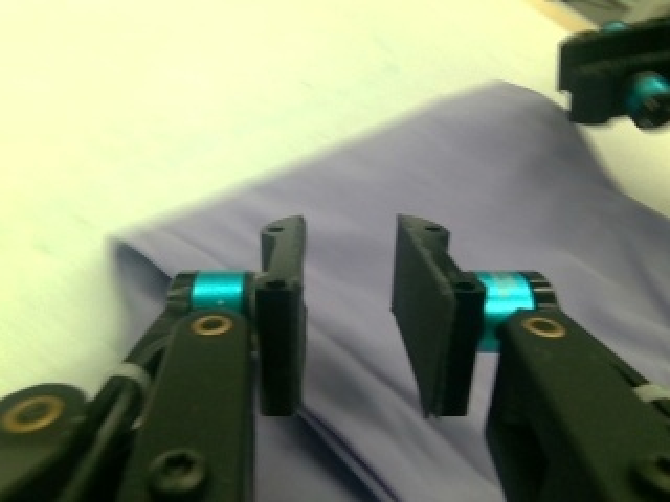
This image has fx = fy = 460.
estimated 3D distance, pixel <11, 210> to pixel <260, 101> (metres): 0.108
farthest of pixel <57, 118> and pixel <11, 210>: pixel <57, 118>
depth at pixel <260, 101> (metres): 0.199
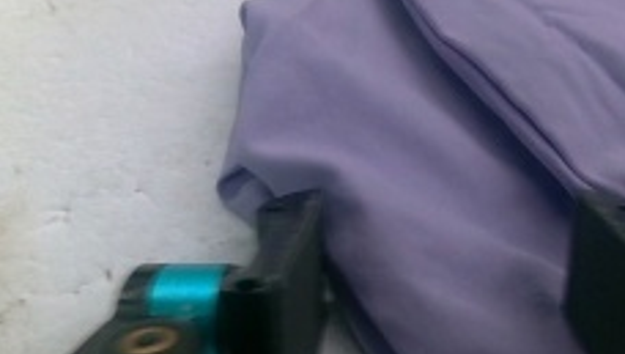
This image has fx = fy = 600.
estimated 3D distance, pixel <291, 28> to pixel <195, 166> (metres): 0.036
farthest of pixel <280, 316> and pixel <195, 166>: pixel <195, 166>
depth at pixel <75, 105> (metres): 0.133
